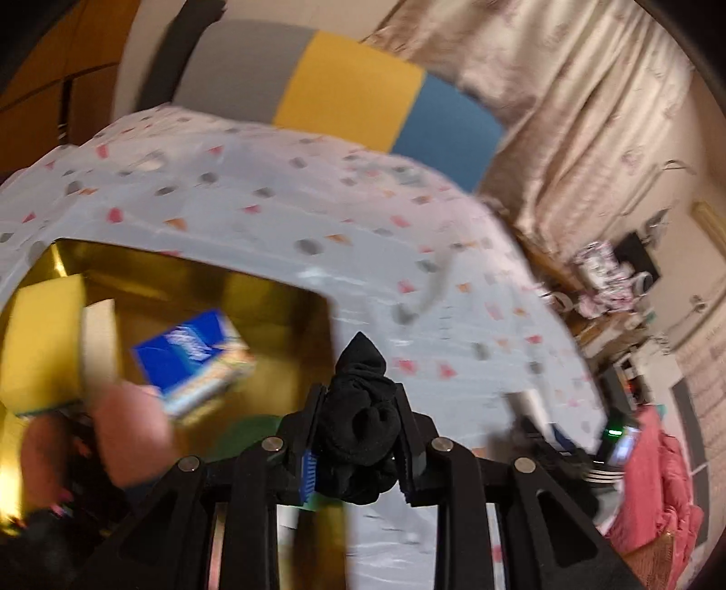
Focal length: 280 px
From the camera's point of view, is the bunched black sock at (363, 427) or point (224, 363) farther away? Point (224, 363)
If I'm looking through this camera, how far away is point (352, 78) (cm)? Approx. 62.1 centimeters
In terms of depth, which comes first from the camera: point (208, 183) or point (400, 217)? Point (208, 183)
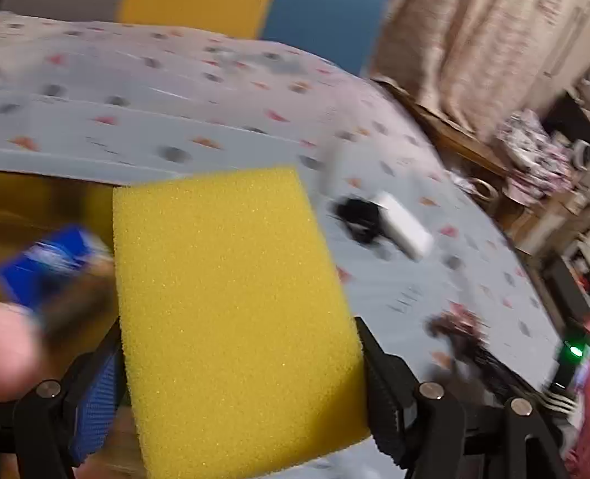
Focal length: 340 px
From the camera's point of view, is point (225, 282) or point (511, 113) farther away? Point (511, 113)
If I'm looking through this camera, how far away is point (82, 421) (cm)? Approx. 5.9 centimeters
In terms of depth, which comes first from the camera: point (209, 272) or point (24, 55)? Point (209, 272)
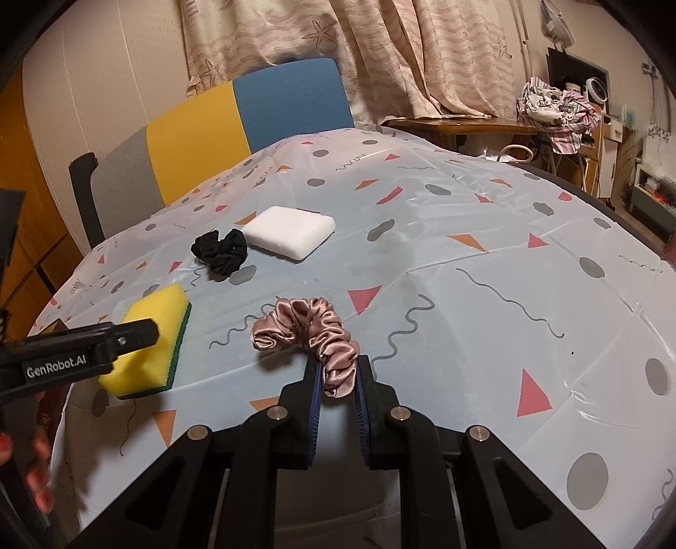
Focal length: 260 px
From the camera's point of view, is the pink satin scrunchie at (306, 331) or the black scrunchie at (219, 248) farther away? The black scrunchie
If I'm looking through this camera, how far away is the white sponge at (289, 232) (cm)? Approx. 25.1 centimeters
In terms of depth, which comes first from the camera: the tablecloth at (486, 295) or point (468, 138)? The tablecloth at (486, 295)
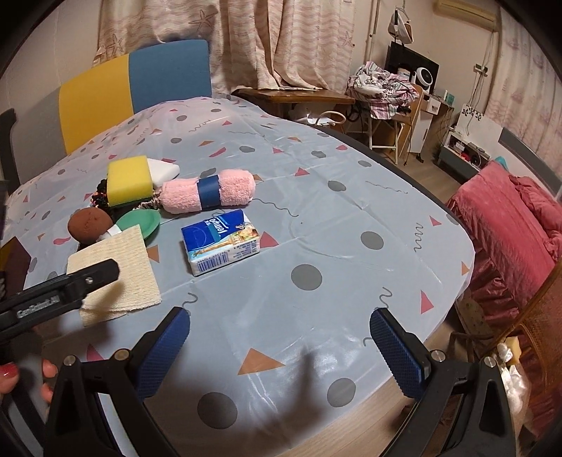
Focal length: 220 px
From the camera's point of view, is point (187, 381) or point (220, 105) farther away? Point (220, 105)
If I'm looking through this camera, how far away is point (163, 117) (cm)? Approx. 46.4 centimeters
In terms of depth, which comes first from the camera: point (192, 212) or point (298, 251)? Point (298, 251)
